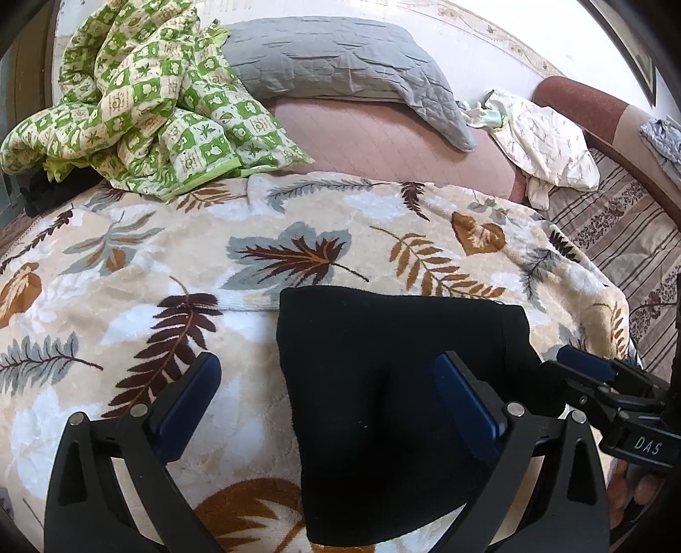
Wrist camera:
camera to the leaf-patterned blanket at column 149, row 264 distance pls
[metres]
0.226 m
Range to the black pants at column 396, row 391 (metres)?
0.132 m
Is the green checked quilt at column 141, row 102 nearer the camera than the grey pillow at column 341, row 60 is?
yes
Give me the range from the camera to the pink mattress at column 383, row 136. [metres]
0.482 m
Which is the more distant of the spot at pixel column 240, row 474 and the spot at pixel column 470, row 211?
the spot at pixel column 470, row 211
